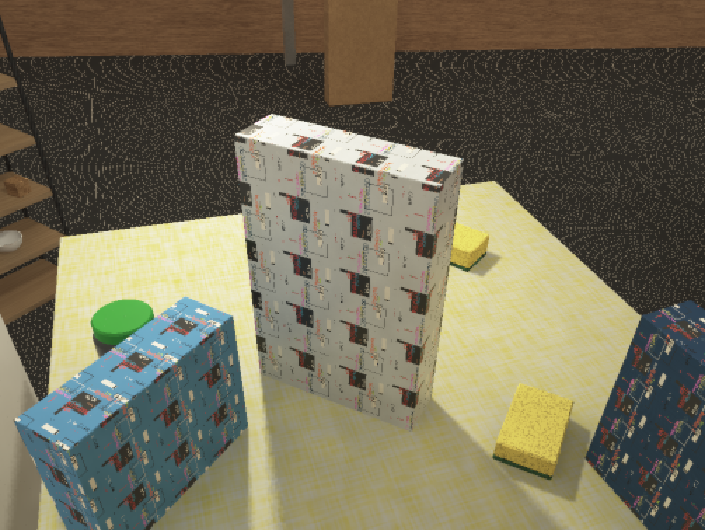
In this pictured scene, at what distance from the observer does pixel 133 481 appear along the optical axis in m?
0.527

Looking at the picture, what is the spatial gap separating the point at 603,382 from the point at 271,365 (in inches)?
16.22

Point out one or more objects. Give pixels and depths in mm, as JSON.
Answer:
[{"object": "sponge", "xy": [533, 431], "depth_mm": 633}, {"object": "box", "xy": [348, 262], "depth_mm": 584}]

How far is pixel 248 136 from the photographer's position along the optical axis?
56.9cm

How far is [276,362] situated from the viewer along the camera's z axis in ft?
2.345

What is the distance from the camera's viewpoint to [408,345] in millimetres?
602

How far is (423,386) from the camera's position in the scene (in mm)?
657

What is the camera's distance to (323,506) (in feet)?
1.930

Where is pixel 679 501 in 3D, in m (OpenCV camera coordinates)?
(0.297, 0.214, 0.521)

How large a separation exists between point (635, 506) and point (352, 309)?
1.136 ft

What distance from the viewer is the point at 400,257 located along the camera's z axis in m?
0.552

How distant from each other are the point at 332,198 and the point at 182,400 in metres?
0.228

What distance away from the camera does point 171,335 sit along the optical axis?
0.558m

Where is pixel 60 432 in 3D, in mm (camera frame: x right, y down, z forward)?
(-220, 127, 465)
